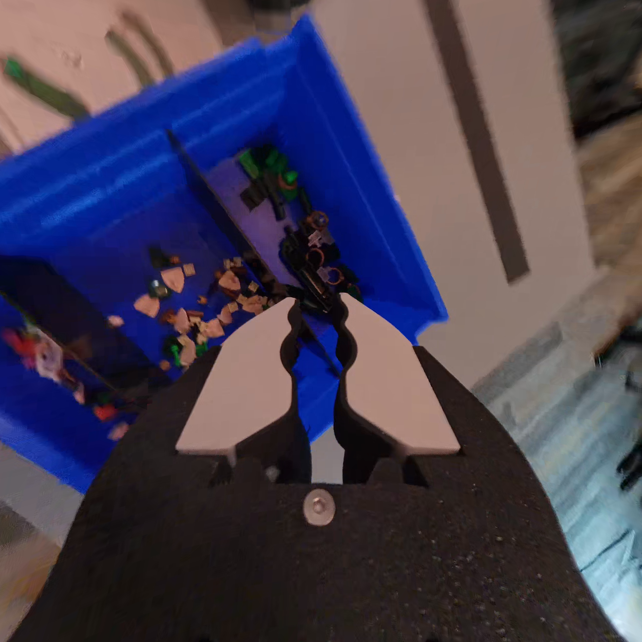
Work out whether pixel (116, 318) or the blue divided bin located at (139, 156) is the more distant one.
pixel (116, 318)
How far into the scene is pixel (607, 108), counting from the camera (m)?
about 1.393 m
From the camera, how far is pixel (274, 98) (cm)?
about 18.9 cm
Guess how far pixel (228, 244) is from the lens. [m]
about 0.242 m
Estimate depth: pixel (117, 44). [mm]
about 202 mm
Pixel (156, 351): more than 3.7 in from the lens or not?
yep
